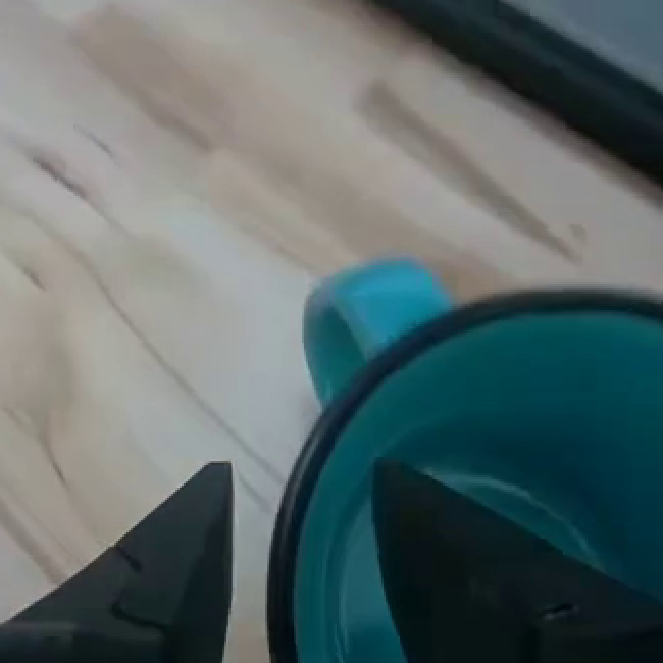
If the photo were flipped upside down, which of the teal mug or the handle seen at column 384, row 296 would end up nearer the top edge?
The teal mug
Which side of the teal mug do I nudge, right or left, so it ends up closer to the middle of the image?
Right
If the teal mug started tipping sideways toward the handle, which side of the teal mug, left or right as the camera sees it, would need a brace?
Left
